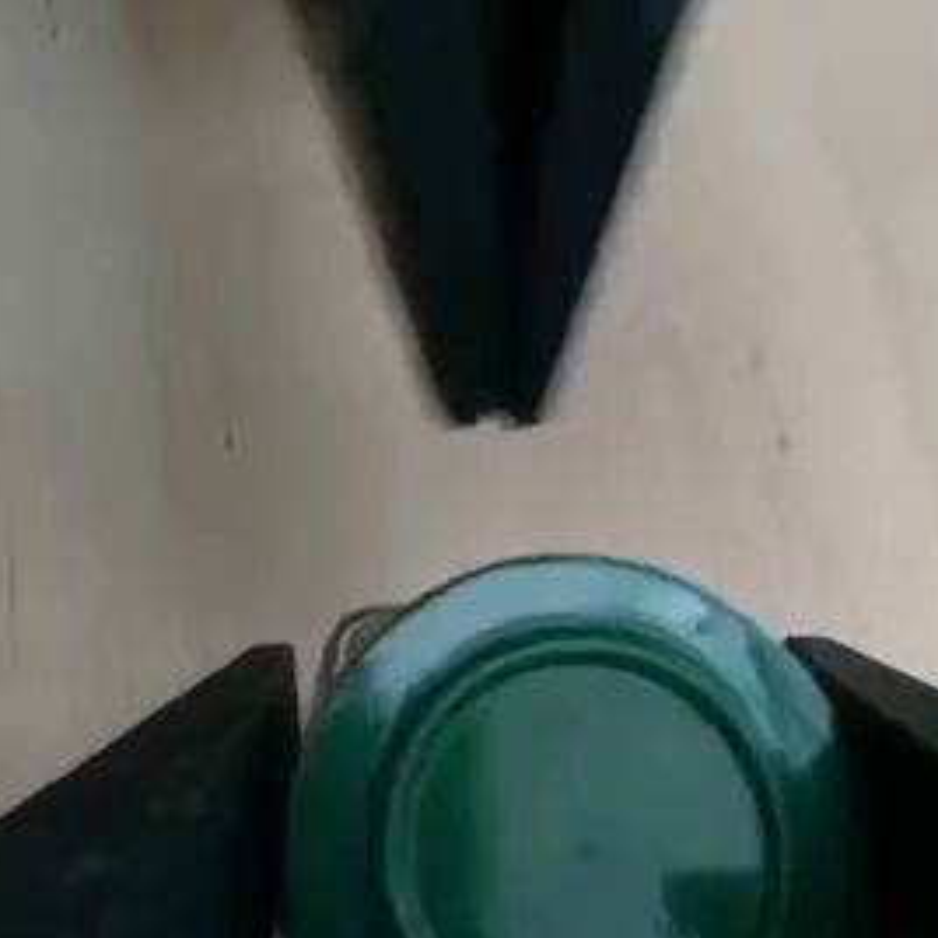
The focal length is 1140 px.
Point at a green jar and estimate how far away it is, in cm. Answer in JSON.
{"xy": [572, 852], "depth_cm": 7.8}
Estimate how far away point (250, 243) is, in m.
0.20
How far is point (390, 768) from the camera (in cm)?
7.9
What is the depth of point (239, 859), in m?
0.08
